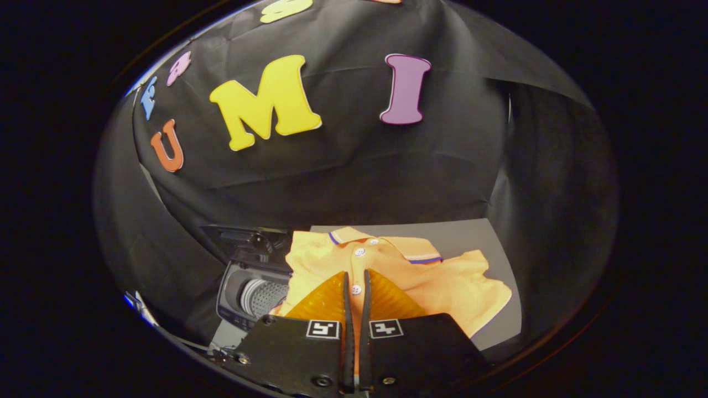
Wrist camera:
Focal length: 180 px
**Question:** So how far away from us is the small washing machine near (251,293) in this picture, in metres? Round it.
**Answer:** Close to 0.49 m.

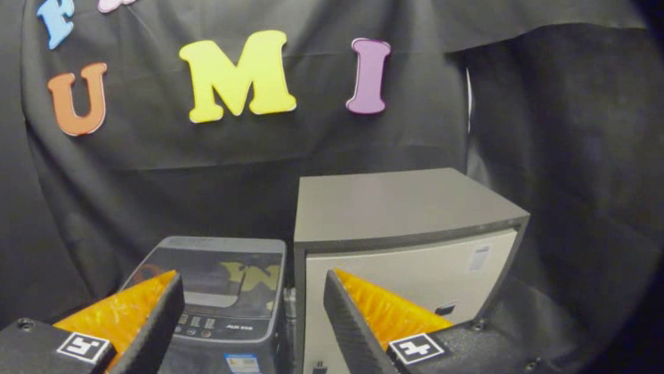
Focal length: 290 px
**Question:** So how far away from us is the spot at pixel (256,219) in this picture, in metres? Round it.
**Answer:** Close to 0.76 m.

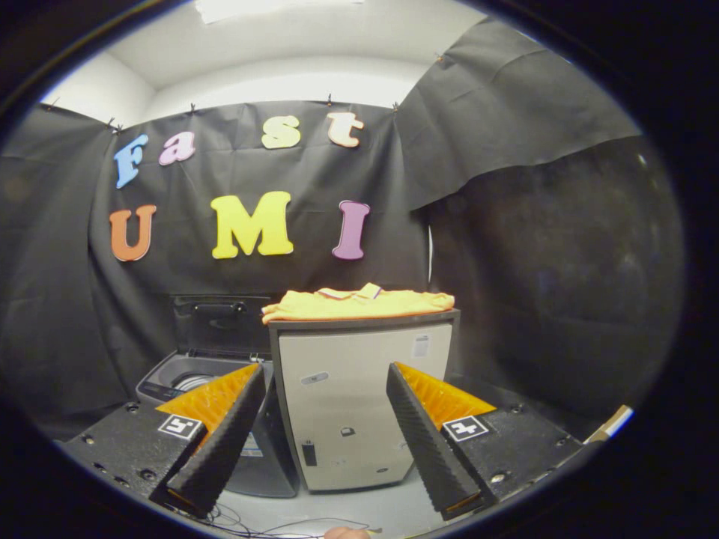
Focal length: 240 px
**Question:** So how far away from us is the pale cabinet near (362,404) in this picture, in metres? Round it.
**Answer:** Close to 0.44 m.

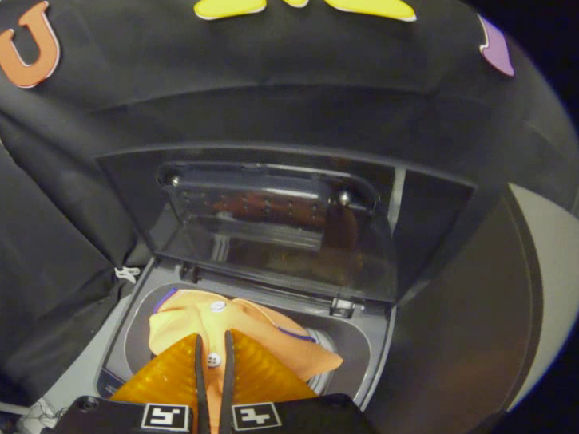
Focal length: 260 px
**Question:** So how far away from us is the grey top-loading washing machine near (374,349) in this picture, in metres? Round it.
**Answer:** Close to 0.26 m.

